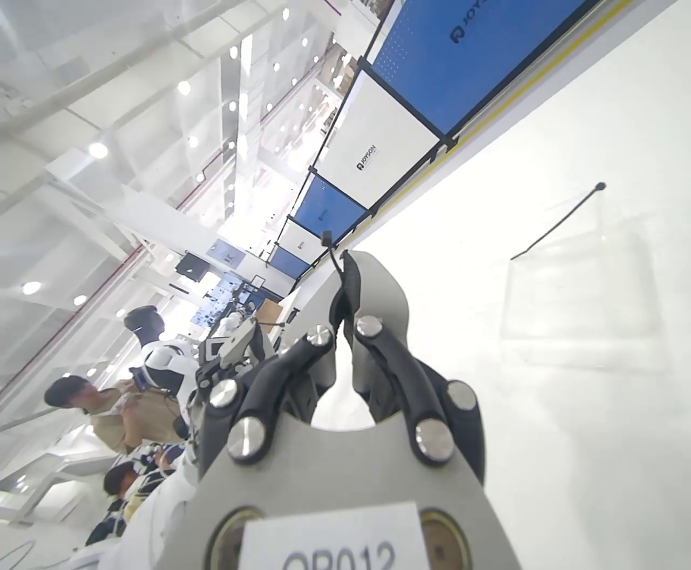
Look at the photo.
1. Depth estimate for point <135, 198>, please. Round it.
about 407 centimetres
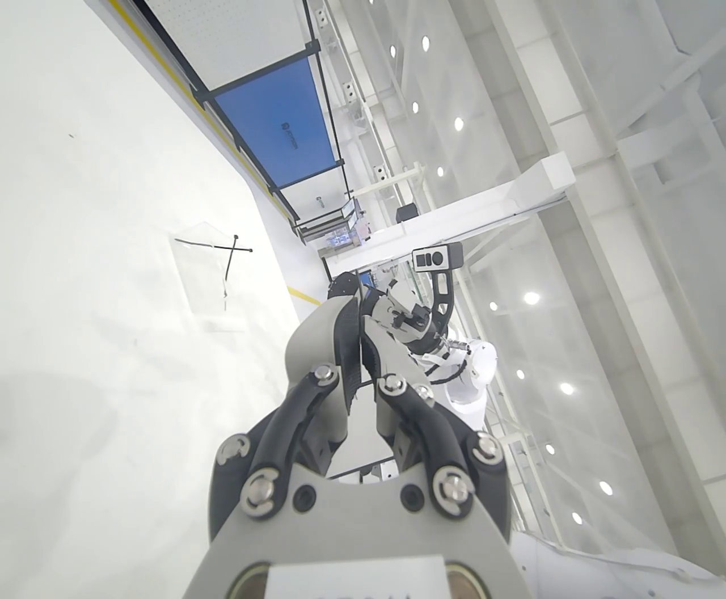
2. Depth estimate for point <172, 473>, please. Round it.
about 19 centimetres
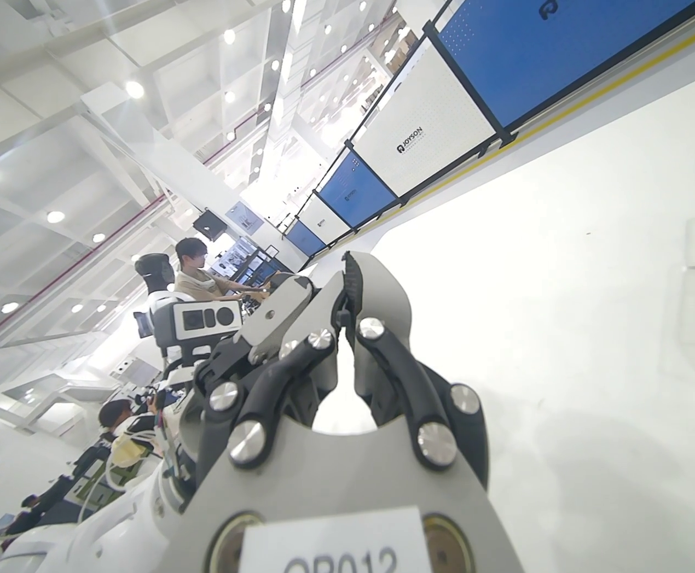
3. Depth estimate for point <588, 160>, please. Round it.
about 30 centimetres
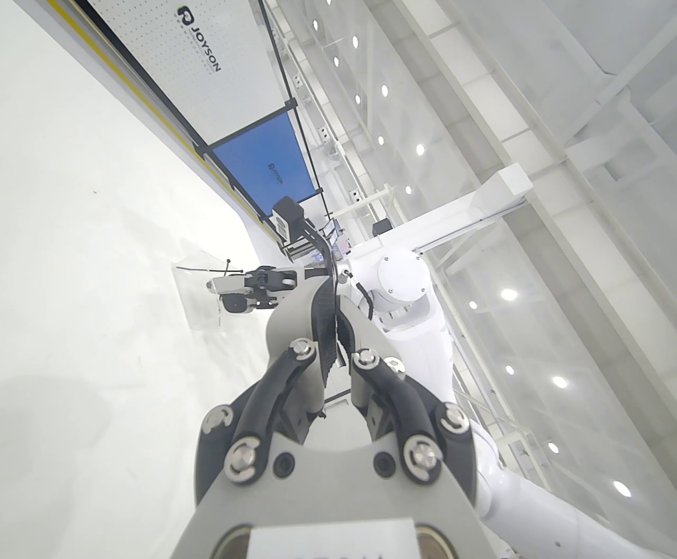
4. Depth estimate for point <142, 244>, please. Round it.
about 28 centimetres
